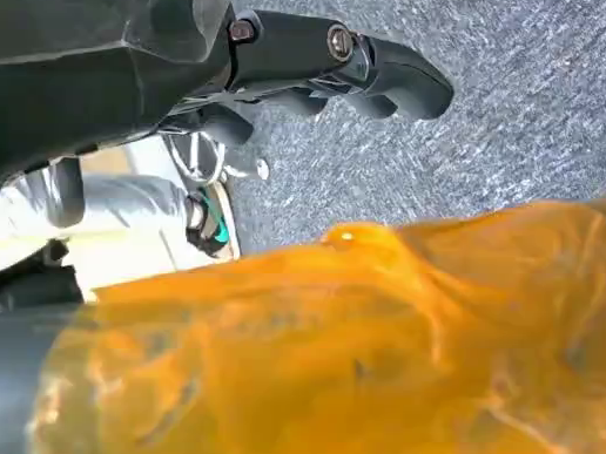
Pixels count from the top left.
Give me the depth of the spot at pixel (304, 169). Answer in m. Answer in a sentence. The range from the camera to the spot at pixel (304, 169) is 0.985 meters.
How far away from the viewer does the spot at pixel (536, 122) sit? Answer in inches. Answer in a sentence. From the viewpoint of this photo, the spot at pixel (536, 122) is 25.1 inches away.
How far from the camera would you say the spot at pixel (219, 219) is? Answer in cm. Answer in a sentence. The distance from the camera to the spot at pixel (219, 219) is 120.4 centimeters.
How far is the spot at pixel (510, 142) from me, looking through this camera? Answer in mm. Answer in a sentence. The spot at pixel (510, 142) is at a depth of 668 millimeters.
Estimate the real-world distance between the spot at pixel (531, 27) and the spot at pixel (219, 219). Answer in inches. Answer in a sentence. The real-world distance between the spot at pixel (531, 27) and the spot at pixel (219, 219) is approximately 31.1 inches.
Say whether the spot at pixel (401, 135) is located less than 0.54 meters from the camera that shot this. No.
